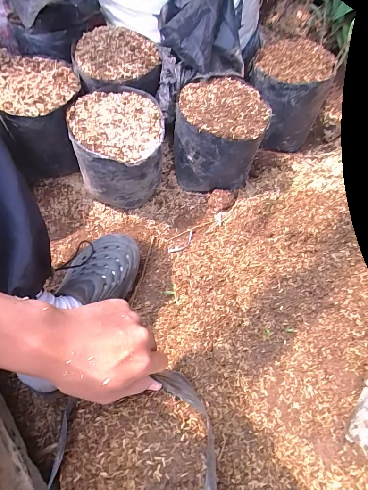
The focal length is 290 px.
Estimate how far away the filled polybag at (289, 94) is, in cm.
63.6
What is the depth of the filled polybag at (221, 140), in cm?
58.6
